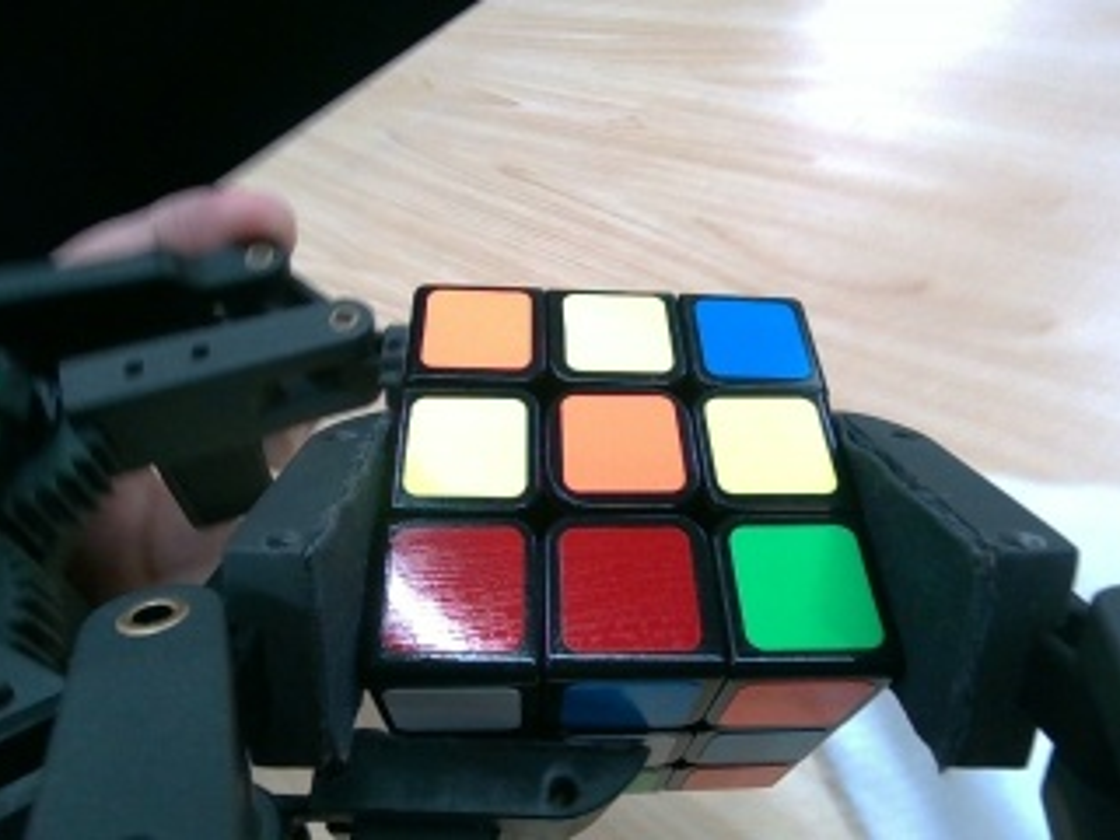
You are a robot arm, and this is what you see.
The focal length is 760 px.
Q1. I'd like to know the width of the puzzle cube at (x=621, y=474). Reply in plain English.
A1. To grasp the puzzle cube at (x=621, y=474), the gripper must open about 5.3 cm.

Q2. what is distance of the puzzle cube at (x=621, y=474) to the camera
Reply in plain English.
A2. The puzzle cube at (x=621, y=474) appears at a camera distance of 8.7 cm.

